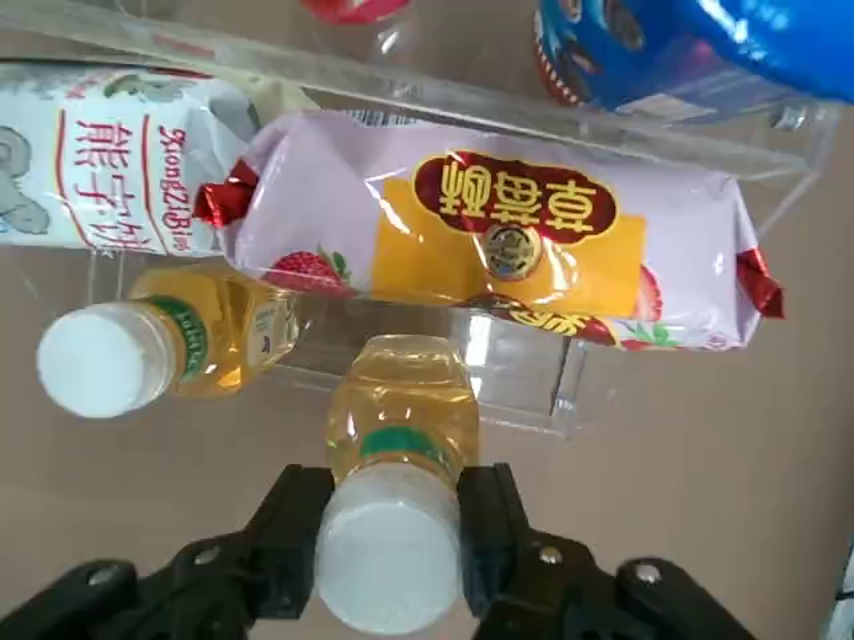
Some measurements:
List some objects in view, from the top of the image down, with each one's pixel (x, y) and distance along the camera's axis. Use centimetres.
blue plastic package: [657, 59]; 9.4 cm
clear plastic container: [473, 63]; 30.7 cm
white snack package: [92, 156]; 15.8 cm
red object: [296, 271]; 15.5 cm
clear plastic container: [522, 378]; 34.5 cm

